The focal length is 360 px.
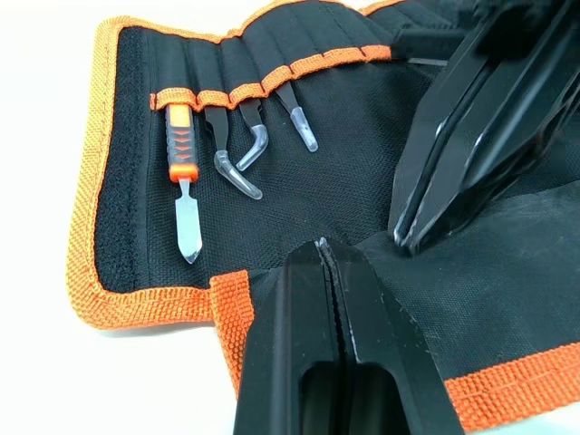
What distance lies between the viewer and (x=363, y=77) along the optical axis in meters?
0.145

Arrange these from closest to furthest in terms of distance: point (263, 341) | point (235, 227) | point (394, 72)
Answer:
point (263, 341)
point (235, 227)
point (394, 72)

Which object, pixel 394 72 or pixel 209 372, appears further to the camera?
pixel 394 72

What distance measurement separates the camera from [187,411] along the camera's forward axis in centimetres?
8.1

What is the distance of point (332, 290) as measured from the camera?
0.072 m

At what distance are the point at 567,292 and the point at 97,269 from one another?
12.6cm

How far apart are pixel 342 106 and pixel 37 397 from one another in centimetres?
12.6

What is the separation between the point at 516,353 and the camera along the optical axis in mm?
82

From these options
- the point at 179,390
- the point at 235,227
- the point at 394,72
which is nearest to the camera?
the point at 179,390

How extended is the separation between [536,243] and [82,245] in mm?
130

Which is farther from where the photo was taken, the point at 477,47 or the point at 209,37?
the point at 209,37

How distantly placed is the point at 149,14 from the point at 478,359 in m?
0.220

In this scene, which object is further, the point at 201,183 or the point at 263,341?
the point at 201,183

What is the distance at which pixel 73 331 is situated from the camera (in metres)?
0.091

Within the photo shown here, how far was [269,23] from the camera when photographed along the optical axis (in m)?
0.174

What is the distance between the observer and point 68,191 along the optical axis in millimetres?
118

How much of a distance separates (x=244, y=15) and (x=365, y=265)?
0.165 m

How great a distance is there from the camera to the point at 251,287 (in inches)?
3.64

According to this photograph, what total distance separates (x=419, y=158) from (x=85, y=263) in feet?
0.321

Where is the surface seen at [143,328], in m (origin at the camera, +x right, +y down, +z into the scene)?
(-0.038, 0.029, 0.092)

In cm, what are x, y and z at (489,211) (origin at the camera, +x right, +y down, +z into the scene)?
(6.1, -0.1, 10.6)

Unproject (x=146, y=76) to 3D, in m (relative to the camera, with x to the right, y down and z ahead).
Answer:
(-0.059, -0.058, 0.147)

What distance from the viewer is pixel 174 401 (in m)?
0.083
